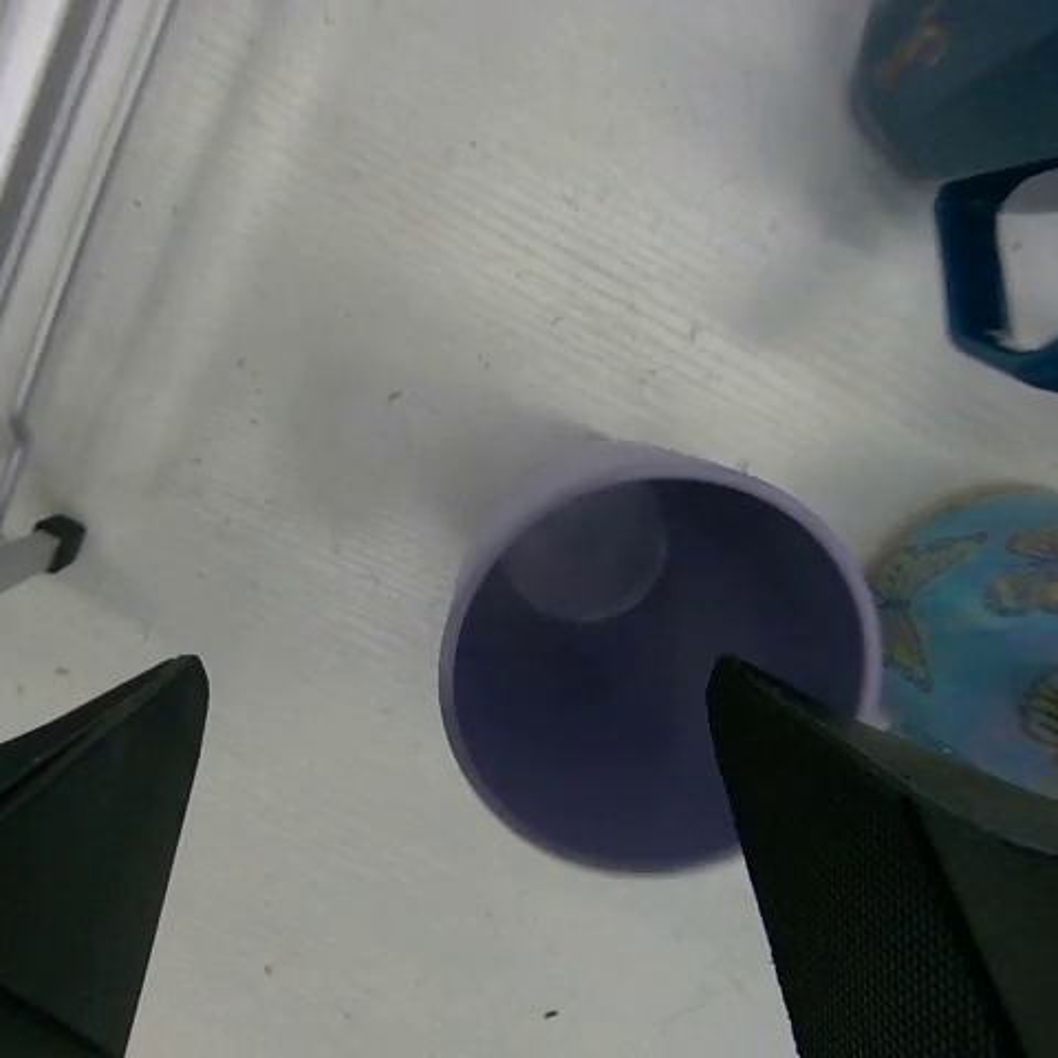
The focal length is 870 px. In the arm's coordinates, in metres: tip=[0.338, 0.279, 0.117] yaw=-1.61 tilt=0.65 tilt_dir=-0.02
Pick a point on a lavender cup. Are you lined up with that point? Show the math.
Lavender cup: at (655, 660)
Going straight down, the gripper lands at: (461, 521)
Error right in the image ≈ 0.050 m
Error up in the image ≈ -0.029 m
Image right, in the arm's axes = (cos(yaw), sin(yaw)) = (cos(-1.61), sin(-1.61)) = (-0.039, -0.999)
Image up, in the arm's axes = (-sin(yaw), cos(yaw)) = (0.999, -0.039)
Move = error right · image right + error up · image up = 0.050 · (-0.039, -0.999) + (-0.029) · (0.999, -0.039) = (-0.031, -0.049) m
Goal = tip + move = (0.338, 0.279) + (-0.031, -0.049) = (0.307, 0.230) m
Length of the move = √((-0.031)² + (-0.049)²) = 0.058 m
Lined up (within 0.02 m)? 0.058 ≥ 0.02, so no
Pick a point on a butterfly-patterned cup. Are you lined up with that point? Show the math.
Butterfly-patterned cup: at (1015, 640)
Going straight down, the gripper lands at: (461, 521)
Error right in the image ≈ 0.122 m
Error up in the image ≈ -0.012 m
Image right, in the arm's axes = (cos(yaw), sin(yaw)) = (cos(-1.61), sin(-1.61)) = (-0.039, -0.999)
Image up, in the arm's axes = (-sin(yaw), cos(yaw)) = (0.999, -0.039)
Move = error right · image right + error up · image up = 0.122 · (-0.039, -0.999) + (-0.012) · (0.999, -0.039) = (-0.017, -0.121) m
Goal = tip + move = (0.338, 0.279) + (-0.017, -0.121) = (0.321, 0.158) m
Length of the move = √((-0.017)² + (-0.121)²) = 0.122 m
Lined up (within 0.02 m)? 0.122 ≥ 0.02, so no
